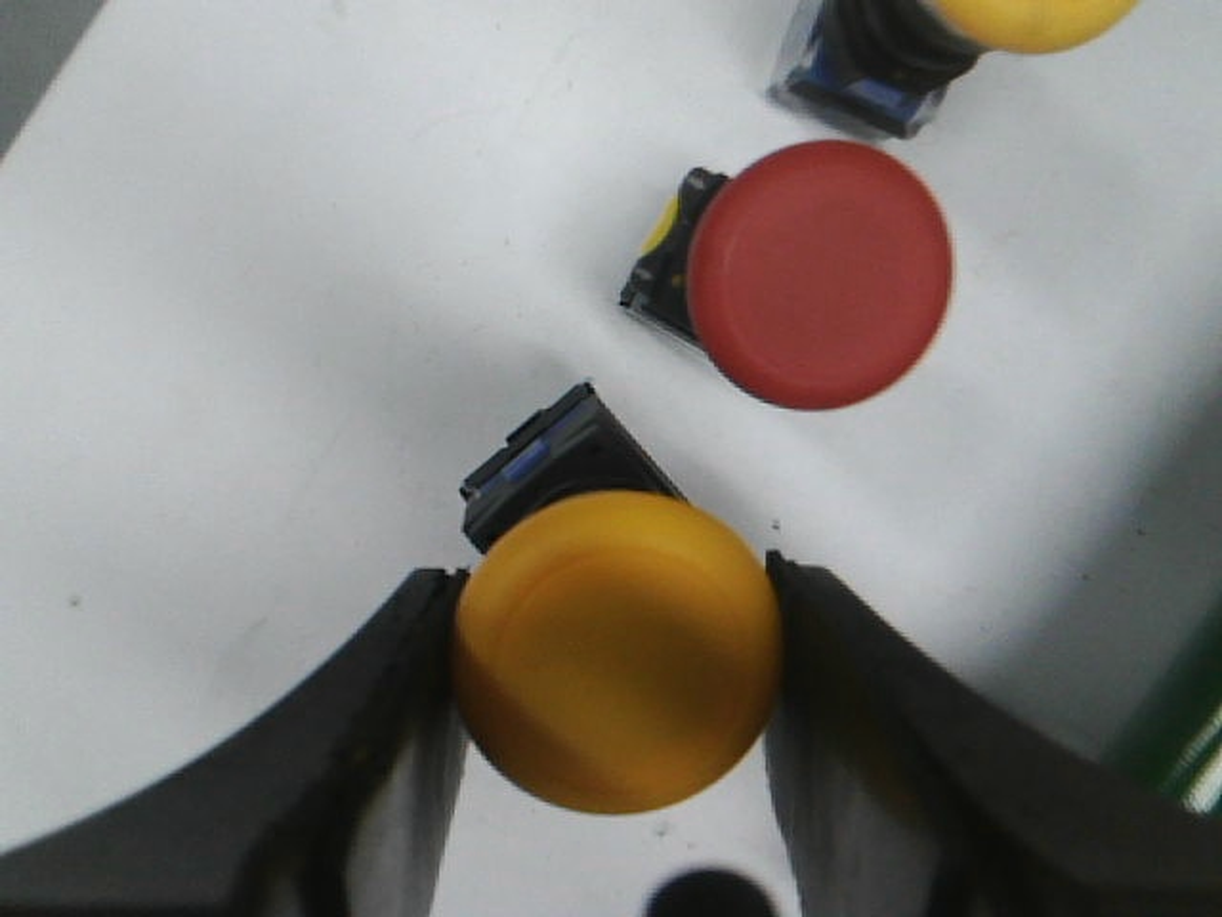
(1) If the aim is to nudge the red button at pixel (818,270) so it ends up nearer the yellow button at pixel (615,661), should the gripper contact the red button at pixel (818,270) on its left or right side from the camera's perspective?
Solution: right
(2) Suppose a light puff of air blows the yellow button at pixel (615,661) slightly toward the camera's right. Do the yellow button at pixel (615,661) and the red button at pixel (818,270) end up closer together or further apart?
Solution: closer together
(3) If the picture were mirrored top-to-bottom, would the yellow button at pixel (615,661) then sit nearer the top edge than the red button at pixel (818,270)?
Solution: yes
